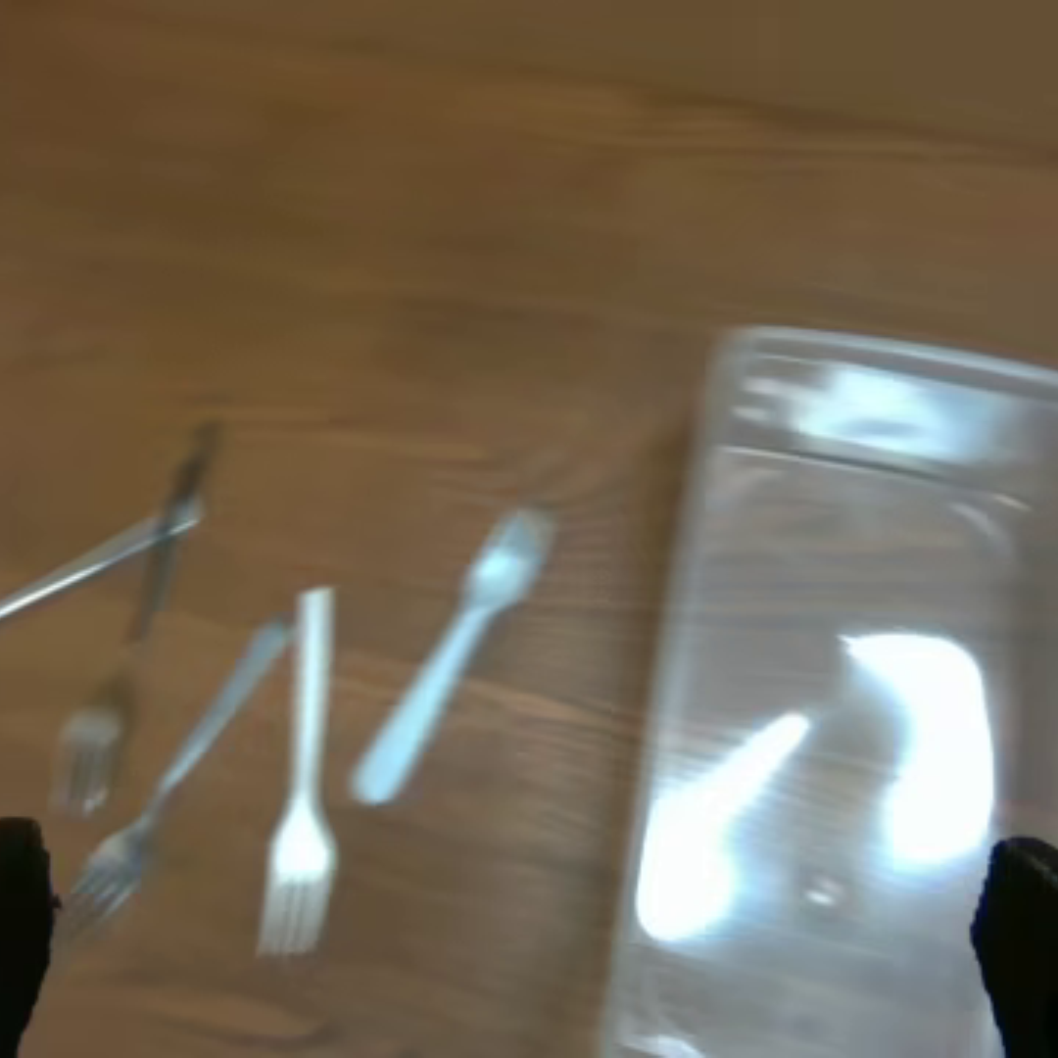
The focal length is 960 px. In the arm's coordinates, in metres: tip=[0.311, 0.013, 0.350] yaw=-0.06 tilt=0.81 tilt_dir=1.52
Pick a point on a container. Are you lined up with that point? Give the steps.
Container: pixel (918, 703)
Where the gripper would land if lowered vertically: (525, 882)
Error right in the image ≈ 0.186 m
Error up in the image ≈ 0.081 m
Image right, in the arm's axes = (cos(yaw), sin(yaw)) = (cos(-0.06), sin(-0.06)) = (0.998, -0.060)
Image up, in the arm's axes = (-sin(yaw), cos(yaw)) = (0.060, 0.998)
Move = error right × image right + error up × image up = 0.186 × (0.998, -0.060) + 0.081 × (0.060, 0.998) = (0.190, 0.070) m
Goal = tip + move = (0.311, 0.013) + (0.190, 0.070) = (0.501, 0.083) m
Length of the move = √(0.190² + 0.070²) = 0.202 m
Lined up (within 0.02 m)? 0.202 ≥ 0.02, so no
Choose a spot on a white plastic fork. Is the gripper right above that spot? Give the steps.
White plastic fork: pixel (304, 856)
Where the gripper would land if lowered vertically: (525, 882)
Error right in the image ≈ -0.101 m
Error up in the image ≈ 0.011 m
Image right, in the arm's axes = (cos(yaw), sin(yaw)) = (cos(-0.06), sin(-0.06)) = (0.998, -0.060)
Image up, in the arm's axes = (-sin(yaw), cos(yaw)) = (0.060, 0.998)
Move = error right × image right + error up × image up = -0.101 × (0.998, -0.060) + 0.011 × (0.060, 0.998) = (-0.100, 0.017) m
Goal = tip + move = (0.311, 0.013) + (-0.100, 0.017) = (0.211, 0.030) m
Length of the move = √((-0.100)² + 0.017²) = 0.101 m
Lined up (within 0.02 m)? 0.101 ≥ 0.02, so no
